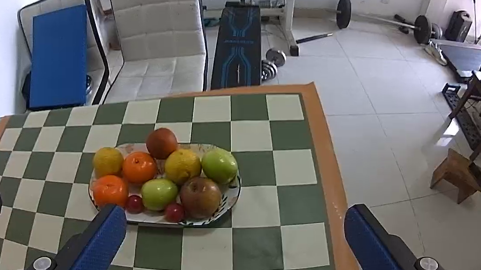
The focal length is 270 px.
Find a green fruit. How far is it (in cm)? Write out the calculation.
Position in the image: (159, 192)
Endpoints: (159, 178), (159, 210)
Size in the image = 210 − 178 = 32 px
Real size ≈ 5.0 cm
Distance = focal length × real size ÷ size in the image = 270 × 5.0 ÷ 32 = 42.2 cm
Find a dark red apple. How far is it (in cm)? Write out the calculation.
Position in the image: (200, 196)
Endpoints: (190, 179), (211, 214)
Size in the image = √((211 − 190)² + (214 − 179)²) = 41 px
Real size ≈ 6.2 cm
Distance = focal length × real size ÷ size in the image = 270 × 6.2 ÷ 41 = 40.8 cm
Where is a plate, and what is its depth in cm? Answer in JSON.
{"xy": [230, 190], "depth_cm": 43.6}
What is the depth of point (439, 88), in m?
1.664
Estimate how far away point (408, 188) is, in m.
1.175
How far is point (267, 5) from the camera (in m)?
2.014
